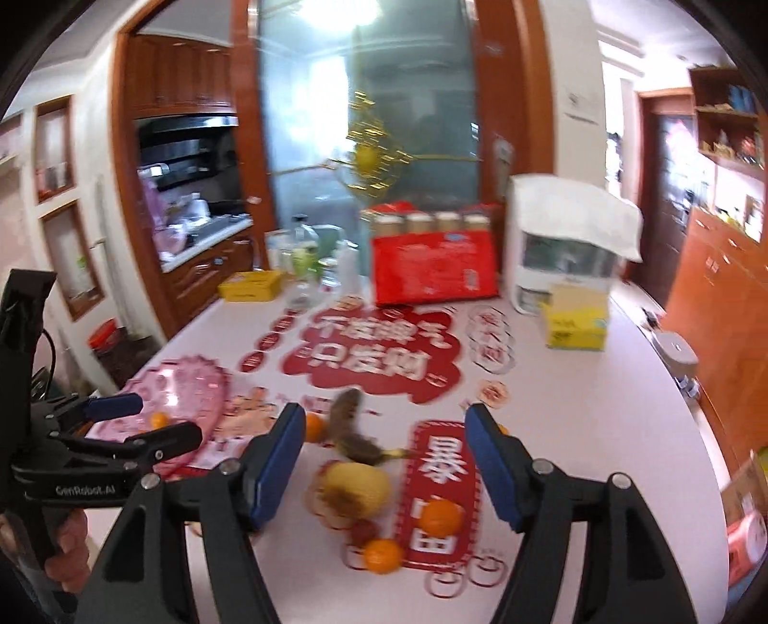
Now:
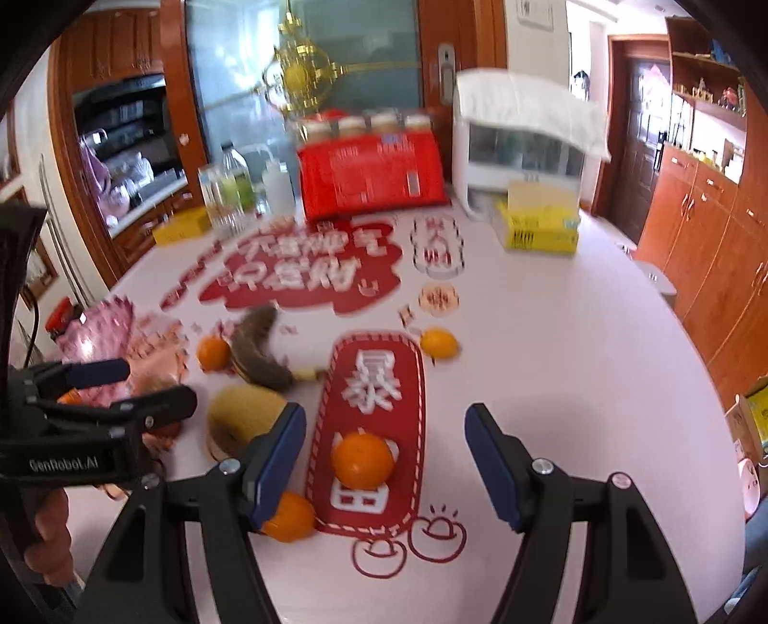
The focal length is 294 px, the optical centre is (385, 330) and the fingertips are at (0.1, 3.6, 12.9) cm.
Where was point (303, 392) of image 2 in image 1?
[390, 465]
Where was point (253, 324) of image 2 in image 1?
[343, 407]
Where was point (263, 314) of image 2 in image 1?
[350, 397]
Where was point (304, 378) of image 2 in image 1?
[390, 455]
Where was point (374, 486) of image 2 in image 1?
[444, 535]
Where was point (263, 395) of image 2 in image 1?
[361, 467]
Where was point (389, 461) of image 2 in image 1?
[455, 518]
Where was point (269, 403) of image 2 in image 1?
[365, 474]
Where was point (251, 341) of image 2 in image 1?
[346, 422]
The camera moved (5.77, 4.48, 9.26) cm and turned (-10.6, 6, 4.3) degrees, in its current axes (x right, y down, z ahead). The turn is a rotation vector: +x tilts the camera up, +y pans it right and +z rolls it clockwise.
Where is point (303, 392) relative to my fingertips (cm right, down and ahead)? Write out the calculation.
Same point in image 1: (390, 465)
Lens distortion: too large to triangulate
Estimated depth ≈ 27.2 cm
Right of the camera ≈ -7.9 cm
Down from the camera ≈ 6.0 cm
From the fingertips = (right, down, depth) − fingertips = (-7.9, 6.0, 27.2) − (0.1, 3.6, 12.9) = (-8.0, 2.4, 14.3) cm
Is that point where the fingertips would close? no
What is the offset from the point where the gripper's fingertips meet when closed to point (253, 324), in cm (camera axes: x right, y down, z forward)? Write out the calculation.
Same point in image 1: (343, 407)
Lens distortion: too large to triangulate
Estimated depth ≈ 31.0 cm
Right of the camera ≈ -15.0 cm
Down from the camera ≈ -0.7 cm
From the fingertips = (right, down, depth) − fingertips = (-15.0, -0.7, 31.0) − (0.1, 3.6, 12.9) = (-15.1, -4.3, 18.1) cm
Is that point where the fingertips would close? no
